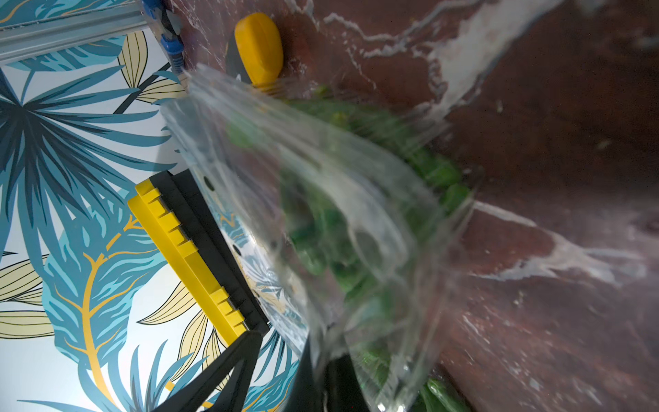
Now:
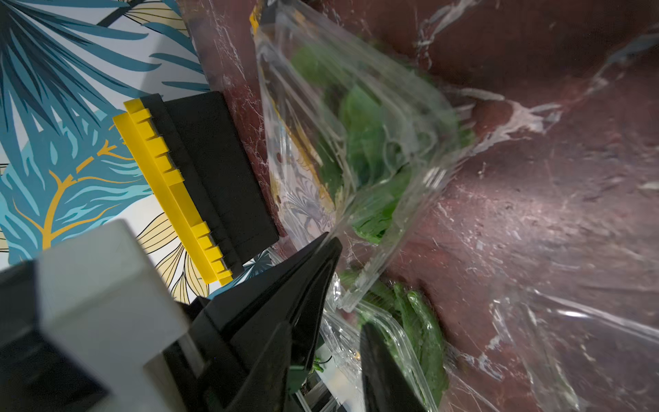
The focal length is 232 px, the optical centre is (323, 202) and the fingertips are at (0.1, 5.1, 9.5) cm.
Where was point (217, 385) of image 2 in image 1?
out of view
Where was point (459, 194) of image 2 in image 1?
[491, 316]
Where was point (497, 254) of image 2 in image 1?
[566, 407]
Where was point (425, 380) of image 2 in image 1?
out of view
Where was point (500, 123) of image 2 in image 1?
[535, 253]
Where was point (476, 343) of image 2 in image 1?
out of view
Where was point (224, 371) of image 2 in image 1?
out of view
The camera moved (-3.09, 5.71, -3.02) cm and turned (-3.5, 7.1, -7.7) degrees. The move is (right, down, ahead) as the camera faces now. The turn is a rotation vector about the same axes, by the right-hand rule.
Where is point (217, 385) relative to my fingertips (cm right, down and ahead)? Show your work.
Same point in image 1: out of view, so can't triangulate
Estimated depth ≈ 10.6 cm
Right of the camera ≈ -4.9 cm
Down from the camera ≈ 7.8 cm
Offset = (right, down, depth) - fingertips = (-4.9, 7.8, 10.6) - (0.1, 5.1, 9.5) = (-5.0, 2.7, 1.1) cm
Would the fingertips close on that exact spot? no
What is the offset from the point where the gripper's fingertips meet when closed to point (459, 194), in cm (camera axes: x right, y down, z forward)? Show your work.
Same point in image 1: (491, 316)
Lens distortion: small
Corrected for the turn = (491, 316) rotated by (3.5, -7.1, 7.7) degrees = (433, 309)
Parallax in y = 309 - 194 = 115 px
Pixels from centre = 309 - 202 = 107 px
Depth = (focal length × move down - pixels from centre × move ahead) / parallax = (232 × 5.71 - 107 × (-3.02)) / 115 = (1324.72 - (-323.14)) / 115 = 1647.86 / 115 = 14.3 cm
Right of the camera = (x - centre x) × depth / focal length = (459 - 323) × 14.3 / 232 = 8.4 cm
Down from the camera = (y - centre y) × depth / focal length = (194 - 202) × 14.3 / 232 = -0.5 cm
Offset = (right, down, depth) - fingertips = (8.4, -0.5, 14.3) - (0.1, 5.1, 9.5) = (8.3, -5.6, 4.8) cm
Would the fingertips close on that exact spot? no
